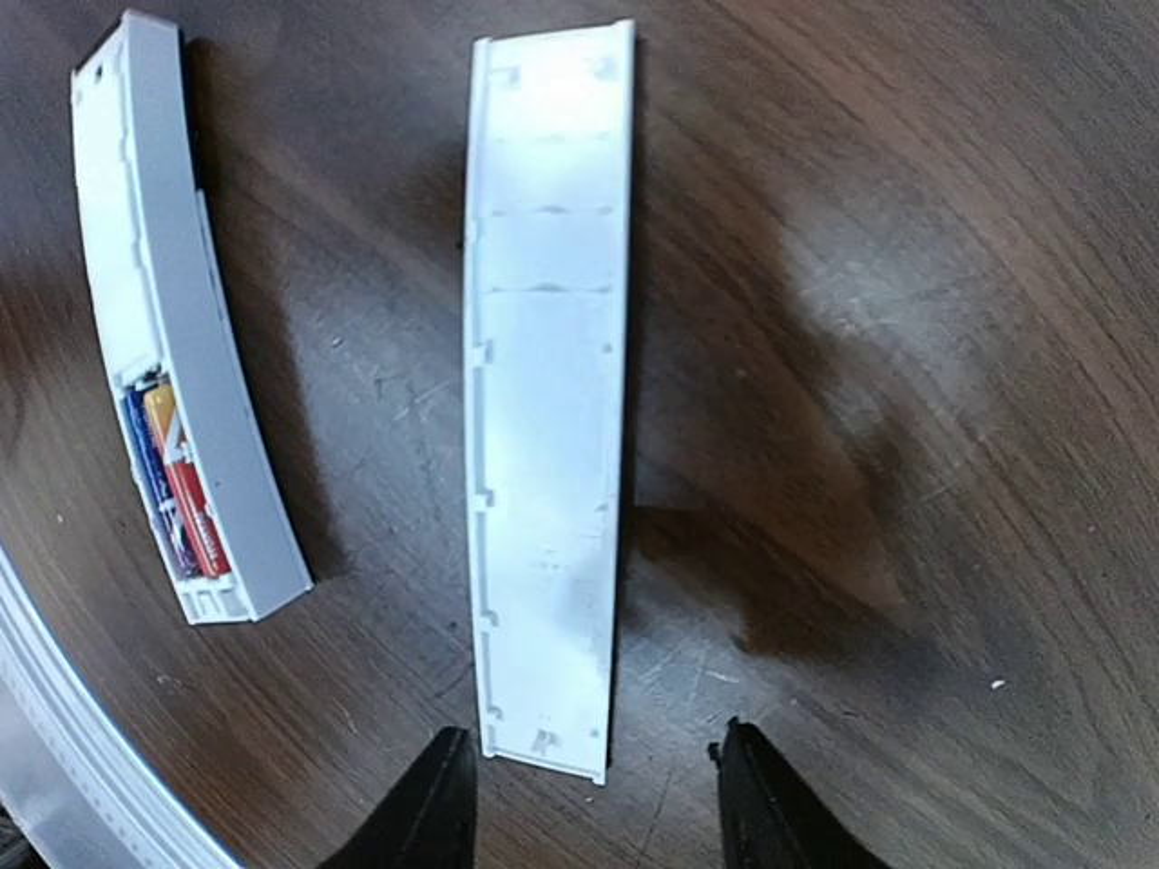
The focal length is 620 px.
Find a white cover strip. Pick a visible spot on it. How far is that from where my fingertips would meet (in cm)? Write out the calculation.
Where the fingertips would meet: pixel (598, 759), depth: about 9.2 cm
White cover strip: pixel (549, 152), depth: about 9.9 cm
Ahead = object depth - fingertip depth = 9.9 - 9.2 = 0.7 cm
Right of the fingertips: about -0.8 cm
Down from the fingertips: about -10.3 cm
Distance = sqrt(ahead^2 + right^2 + down^2) = sqrt(0.7^2 + (-0.8)^2 + (-10.3)^2) = 10.4 cm
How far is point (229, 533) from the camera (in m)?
0.113
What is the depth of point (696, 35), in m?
0.090
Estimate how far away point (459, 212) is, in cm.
10.7
